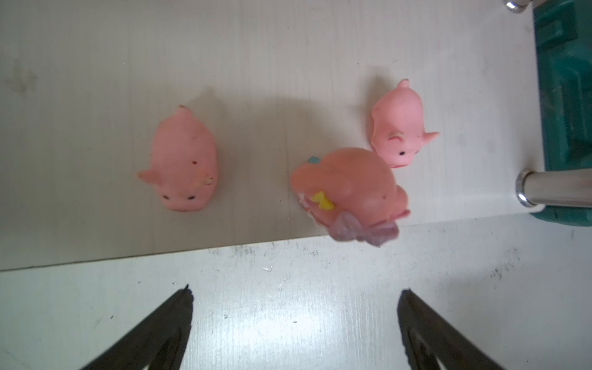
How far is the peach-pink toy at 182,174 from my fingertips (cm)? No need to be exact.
8
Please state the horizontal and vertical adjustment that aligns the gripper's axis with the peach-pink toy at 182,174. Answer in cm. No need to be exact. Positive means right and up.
-5, 5
